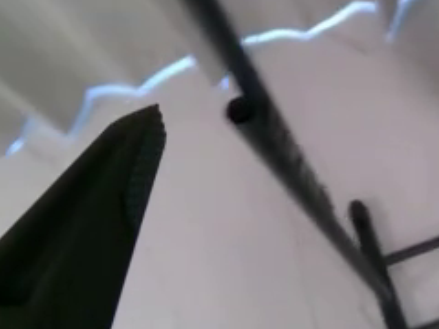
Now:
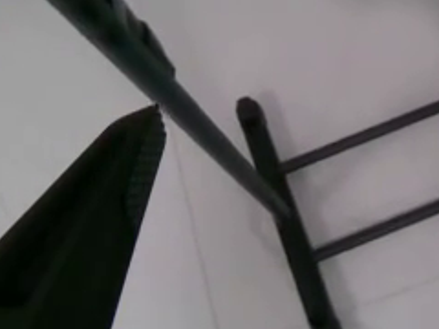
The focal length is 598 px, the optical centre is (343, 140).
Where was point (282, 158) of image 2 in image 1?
[385, 252]
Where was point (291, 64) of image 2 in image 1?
[392, 173]
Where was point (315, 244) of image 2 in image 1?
[411, 325]
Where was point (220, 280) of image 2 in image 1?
out of view
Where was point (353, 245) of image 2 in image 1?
out of view
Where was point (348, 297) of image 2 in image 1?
out of view
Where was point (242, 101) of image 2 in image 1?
[353, 203]
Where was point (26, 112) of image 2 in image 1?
[179, 203]
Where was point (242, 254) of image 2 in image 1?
out of view
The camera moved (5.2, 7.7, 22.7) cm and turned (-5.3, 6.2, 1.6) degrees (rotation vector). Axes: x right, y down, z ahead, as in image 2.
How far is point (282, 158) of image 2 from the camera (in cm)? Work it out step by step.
Match in image 1: (385, 252)
Lens distortion: small
Without the rotation = (385, 252) rotated by (5.3, -6.2, -1.6) degrees = (322, 195)
Shift in x = 322 − 282 = 40 px
Pixels from centre = 322 − 343 = -21 px
Depth = (focal length × move right − pixels from centre × move ahead) / shift = (598 × 5.2 − (-21) × 22.7) / 40 = (3109.6 − (-476.7)) / 40 = 3586.3 / 40 = 89.7 cm
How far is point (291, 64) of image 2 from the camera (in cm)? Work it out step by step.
Match in image 1: (392, 173)
Lens distortion: small
Without the rotation = (392, 173) rotated by (5.3, -6.2, -1.6) degrees = (327, 117)
Shift in y = 117 − 64 = 53 px
Pixels from centre = 117 − 140 = -23 px
Depth = (focal length × move down − pixels from centre × move ahead) / shift = (598 × 7.7 − (-23) × 22.7) / 53 = (4604.6 − (-522.1)) / 53 = 5126.7 / 53 = 96.7 cm
